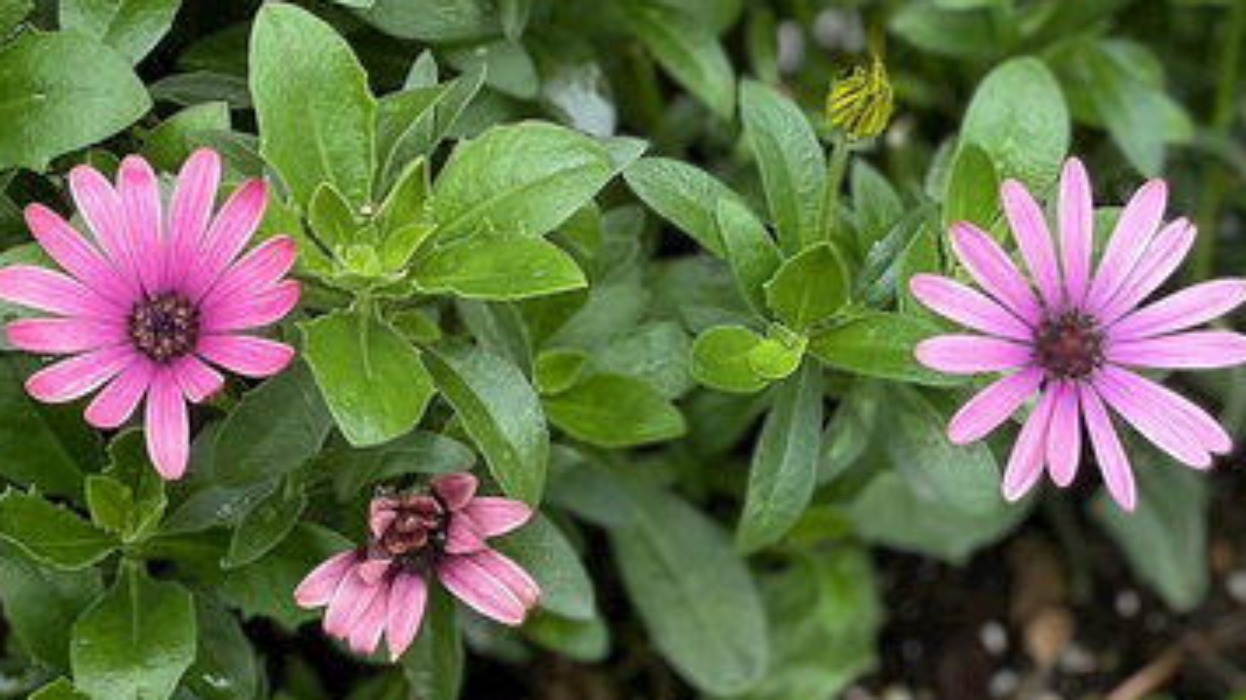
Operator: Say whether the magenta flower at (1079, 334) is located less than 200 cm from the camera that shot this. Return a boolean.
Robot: true
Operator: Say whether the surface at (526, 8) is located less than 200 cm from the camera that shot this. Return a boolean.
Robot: true
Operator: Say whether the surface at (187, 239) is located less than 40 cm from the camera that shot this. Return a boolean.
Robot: false
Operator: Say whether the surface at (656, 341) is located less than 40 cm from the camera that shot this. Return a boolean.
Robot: false
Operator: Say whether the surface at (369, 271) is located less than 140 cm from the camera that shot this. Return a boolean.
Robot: true
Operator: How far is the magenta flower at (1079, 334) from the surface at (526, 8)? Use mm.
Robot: about 141 mm
